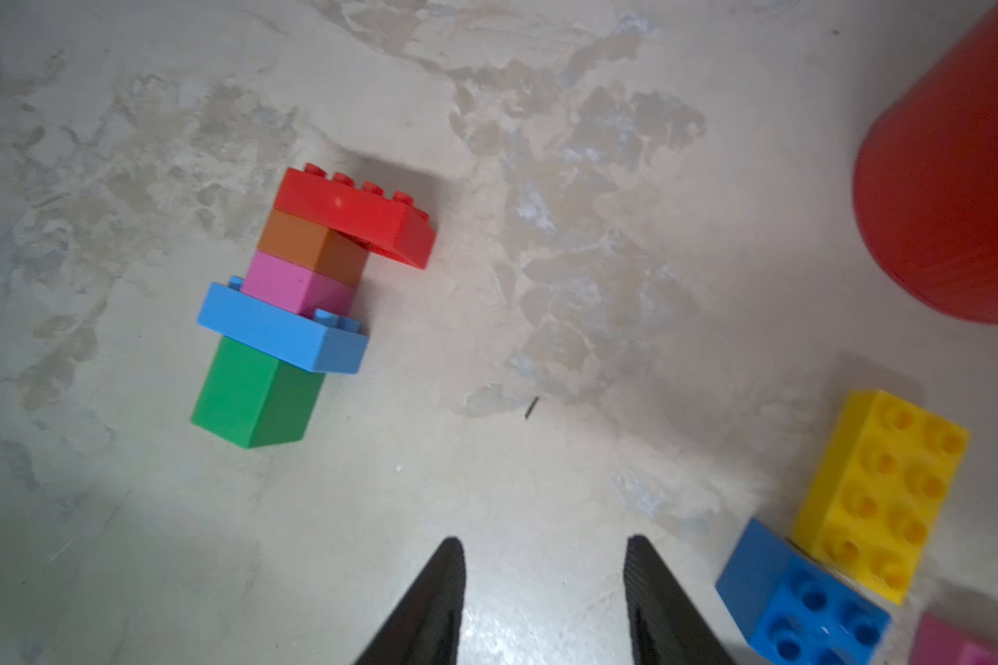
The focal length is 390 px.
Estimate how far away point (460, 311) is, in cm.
19.5
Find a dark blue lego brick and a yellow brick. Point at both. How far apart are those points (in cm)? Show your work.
Dark blue lego brick: pixel (806, 621), depth: about 12.3 cm
Yellow brick: pixel (883, 479), depth: about 14.1 cm
Offset in the image plane: about 5.4 cm
Depth offset = 14.1 - 12.3 = 1.8 cm
Distance = sqrt(offset in the image plane^2 + depth offset^2) = sqrt(5.4^2 + 1.8^2) = 5.7 cm
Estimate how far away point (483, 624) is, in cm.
17.6
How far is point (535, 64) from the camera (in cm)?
20.5
